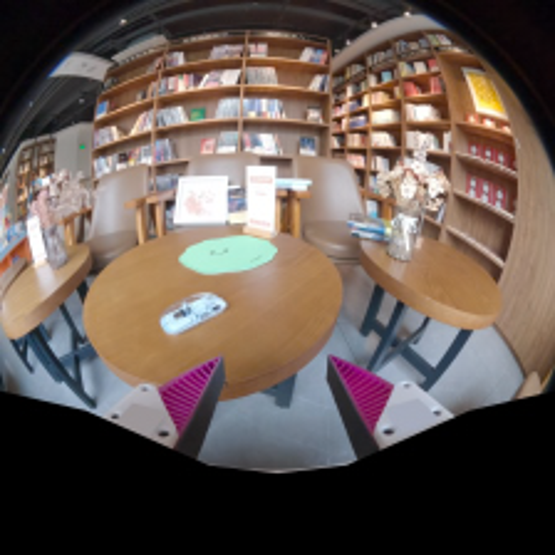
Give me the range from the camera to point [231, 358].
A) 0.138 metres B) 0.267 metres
B

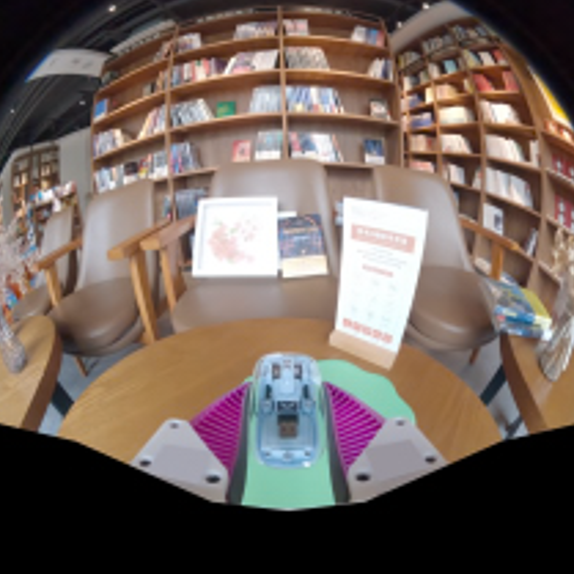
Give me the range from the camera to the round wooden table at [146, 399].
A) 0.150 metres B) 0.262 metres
B

